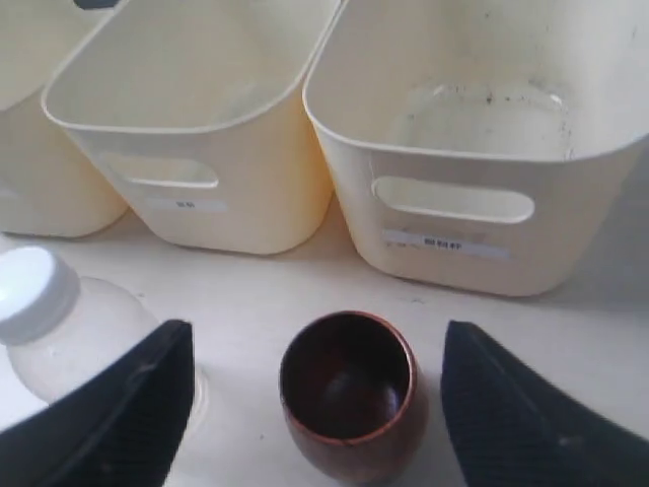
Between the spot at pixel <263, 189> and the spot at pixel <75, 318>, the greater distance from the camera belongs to the spot at pixel <263, 189>.
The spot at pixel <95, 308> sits 22.5 cm from the camera.
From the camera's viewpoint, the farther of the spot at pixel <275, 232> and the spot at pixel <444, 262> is the spot at pixel <275, 232>.
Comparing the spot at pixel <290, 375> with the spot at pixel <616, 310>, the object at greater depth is the spot at pixel <616, 310>.
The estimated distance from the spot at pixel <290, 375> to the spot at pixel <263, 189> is 11.8 cm.
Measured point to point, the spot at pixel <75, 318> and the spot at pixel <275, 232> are 15.9 cm apart.
